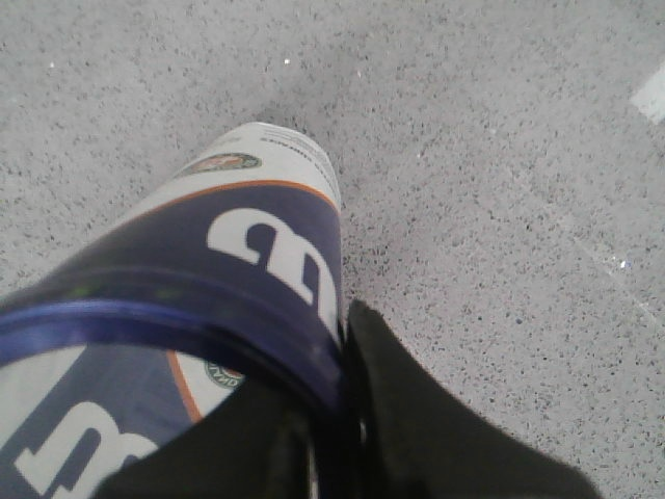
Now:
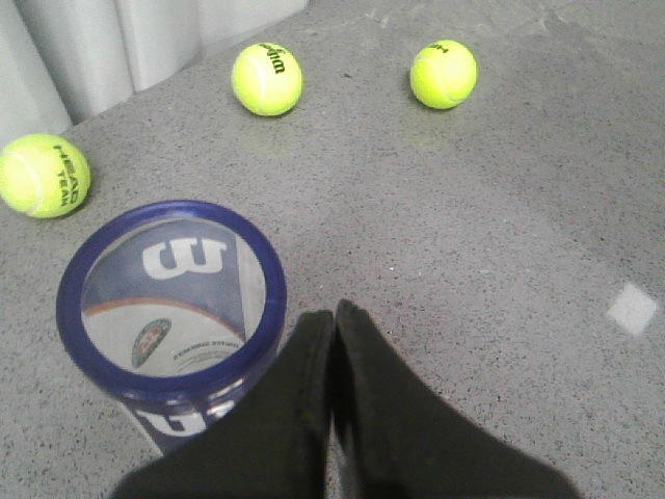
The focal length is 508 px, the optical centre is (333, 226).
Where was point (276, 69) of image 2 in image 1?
out of view
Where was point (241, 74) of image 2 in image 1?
out of view
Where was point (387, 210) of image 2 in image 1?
out of view
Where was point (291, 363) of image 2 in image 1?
on the gripper
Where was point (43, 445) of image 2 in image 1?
[12, 170]
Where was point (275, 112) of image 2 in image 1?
out of view
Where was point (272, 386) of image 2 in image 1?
on the gripper
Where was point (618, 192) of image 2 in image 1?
out of view
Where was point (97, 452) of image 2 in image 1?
[78, 179]
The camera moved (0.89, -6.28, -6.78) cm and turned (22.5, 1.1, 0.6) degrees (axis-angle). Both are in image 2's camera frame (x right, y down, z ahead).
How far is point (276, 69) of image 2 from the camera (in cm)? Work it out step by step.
Match in image 1: out of view, so can't triangulate
Depth ≈ 46.4 cm
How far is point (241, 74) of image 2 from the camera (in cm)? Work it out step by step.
Match in image 1: out of view, so can't triangulate
Depth ≈ 46.8 cm
